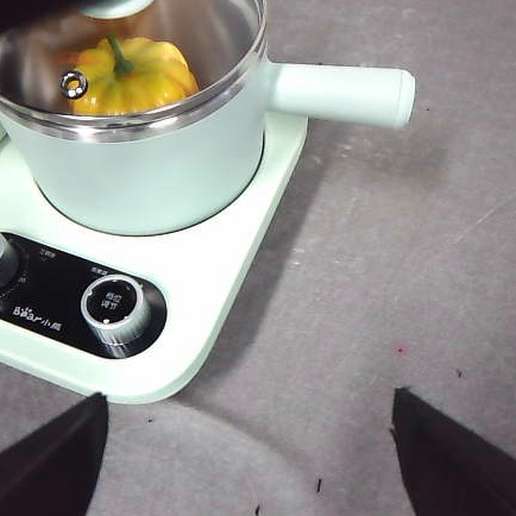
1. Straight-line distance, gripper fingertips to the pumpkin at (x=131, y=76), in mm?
254 millimeters
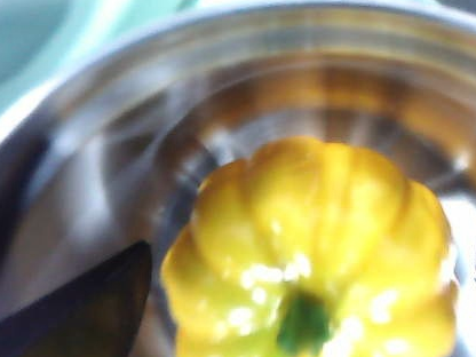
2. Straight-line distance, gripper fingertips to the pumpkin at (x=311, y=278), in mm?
11 millimeters
